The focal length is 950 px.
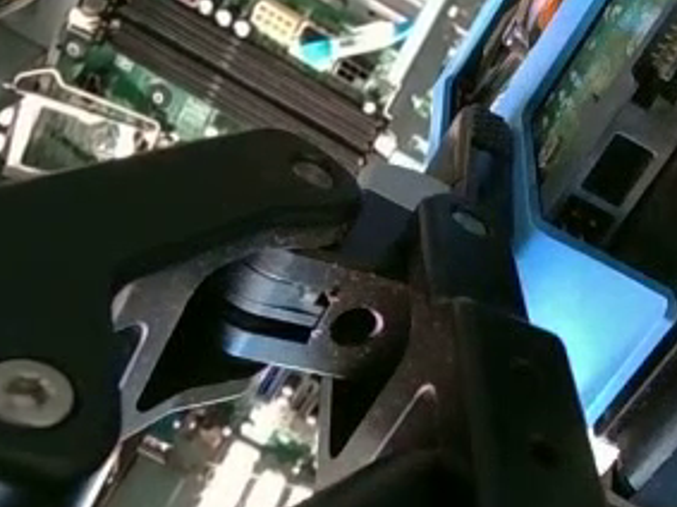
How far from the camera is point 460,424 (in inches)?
3.16

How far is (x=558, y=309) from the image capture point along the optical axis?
133 mm

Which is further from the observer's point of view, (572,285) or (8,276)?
(572,285)

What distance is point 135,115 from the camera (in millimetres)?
470

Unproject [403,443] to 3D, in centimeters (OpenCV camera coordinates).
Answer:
(0.7, 1.9, 9.5)

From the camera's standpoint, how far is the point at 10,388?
7.1 centimetres

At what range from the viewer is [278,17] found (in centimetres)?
42.6

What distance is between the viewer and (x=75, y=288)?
0.270 feet

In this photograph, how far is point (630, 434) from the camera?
0.14 metres

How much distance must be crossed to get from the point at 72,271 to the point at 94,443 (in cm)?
1.9

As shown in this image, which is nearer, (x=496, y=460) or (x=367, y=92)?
(x=496, y=460)

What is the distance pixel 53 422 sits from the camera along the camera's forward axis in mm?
70

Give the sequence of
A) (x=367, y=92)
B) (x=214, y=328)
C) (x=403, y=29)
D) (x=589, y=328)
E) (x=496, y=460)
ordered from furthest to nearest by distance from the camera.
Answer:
(x=367, y=92), (x=403, y=29), (x=589, y=328), (x=214, y=328), (x=496, y=460)

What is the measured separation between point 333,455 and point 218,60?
0.35 meters

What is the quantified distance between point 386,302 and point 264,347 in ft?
0.05

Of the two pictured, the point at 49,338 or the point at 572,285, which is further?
the point at 572,285

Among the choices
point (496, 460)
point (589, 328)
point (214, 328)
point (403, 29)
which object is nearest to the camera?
point (496, 460)

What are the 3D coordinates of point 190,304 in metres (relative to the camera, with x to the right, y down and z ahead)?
(-0.016, 0.006, 0.112)

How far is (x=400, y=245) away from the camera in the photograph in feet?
0.38

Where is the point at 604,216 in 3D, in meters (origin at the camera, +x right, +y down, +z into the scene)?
(0.038, -0.005, 0.132)

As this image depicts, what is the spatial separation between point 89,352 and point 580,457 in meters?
0.04
